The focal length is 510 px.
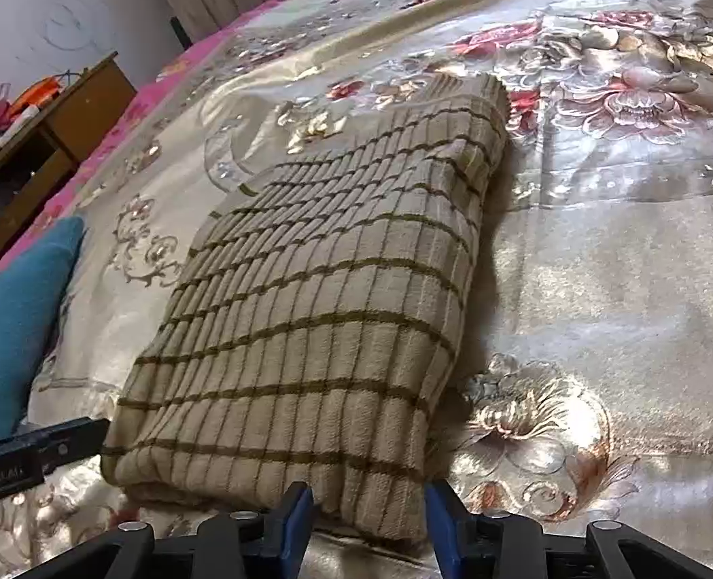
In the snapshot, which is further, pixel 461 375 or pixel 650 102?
pixel 650 102

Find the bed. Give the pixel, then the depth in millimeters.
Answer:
(675, 310), 185 millimeters

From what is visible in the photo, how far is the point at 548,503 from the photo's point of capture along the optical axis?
15.7cm

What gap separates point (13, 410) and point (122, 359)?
173 mm

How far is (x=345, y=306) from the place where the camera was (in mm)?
196

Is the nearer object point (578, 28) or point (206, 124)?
point (578, 28)

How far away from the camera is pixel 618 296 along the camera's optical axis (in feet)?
0.668

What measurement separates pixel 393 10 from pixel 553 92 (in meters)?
0.481

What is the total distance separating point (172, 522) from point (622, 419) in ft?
0.691

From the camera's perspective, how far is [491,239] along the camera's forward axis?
0.260 meters

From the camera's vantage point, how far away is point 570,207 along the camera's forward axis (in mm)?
253

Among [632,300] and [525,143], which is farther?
[525,143]

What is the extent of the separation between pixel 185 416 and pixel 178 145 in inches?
19.09

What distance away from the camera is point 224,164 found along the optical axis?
1.598 feet

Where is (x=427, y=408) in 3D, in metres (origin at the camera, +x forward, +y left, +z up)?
(0.180, -0.026, -0.043)

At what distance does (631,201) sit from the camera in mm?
239

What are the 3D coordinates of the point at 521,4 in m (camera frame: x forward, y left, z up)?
(0.523, -0.191, 0.353)

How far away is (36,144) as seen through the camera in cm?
127.0
